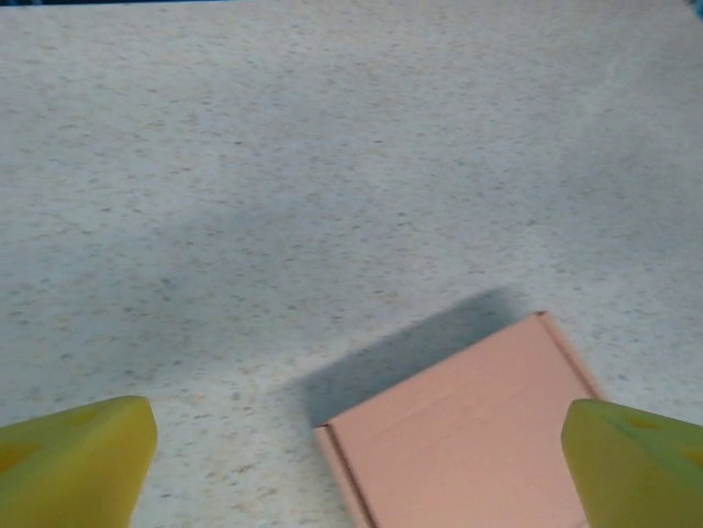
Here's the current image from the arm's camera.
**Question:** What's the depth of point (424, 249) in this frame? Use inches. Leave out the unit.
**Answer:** 12.3

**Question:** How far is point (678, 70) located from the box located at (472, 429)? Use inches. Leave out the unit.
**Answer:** 19.7

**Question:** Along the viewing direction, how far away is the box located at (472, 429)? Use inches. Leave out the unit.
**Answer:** 8.7

